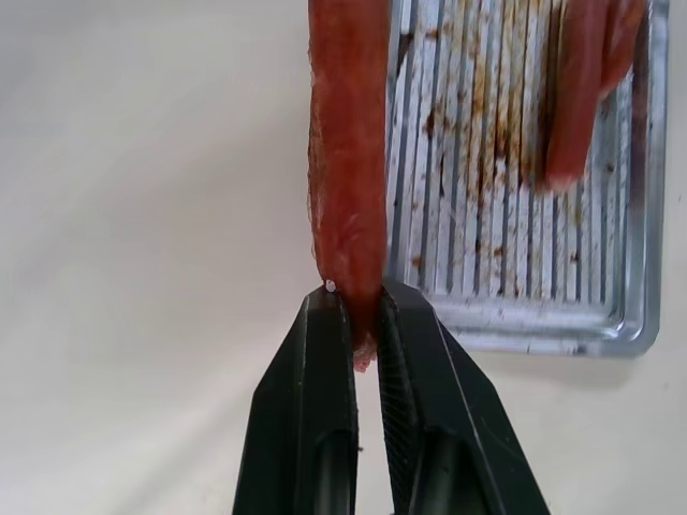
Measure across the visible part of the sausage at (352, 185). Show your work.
True size ~ 1.5 cm
Opposite edges: (309, 185), (384, 185)
Size in the image = 384 - 309 = 75 px
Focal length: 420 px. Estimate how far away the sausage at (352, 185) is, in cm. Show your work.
Distance from the camera = focal length * true size / size in the image = 420 * 1.5 / 75 = 8.4 cm
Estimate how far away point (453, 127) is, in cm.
19.5
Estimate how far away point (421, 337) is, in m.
0.072
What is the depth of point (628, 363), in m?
0.217
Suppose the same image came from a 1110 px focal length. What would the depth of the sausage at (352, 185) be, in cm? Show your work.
Distance from the camera = focal length * true size / size in the image = 1110 * 1.5 / 75 = 22.2 cm
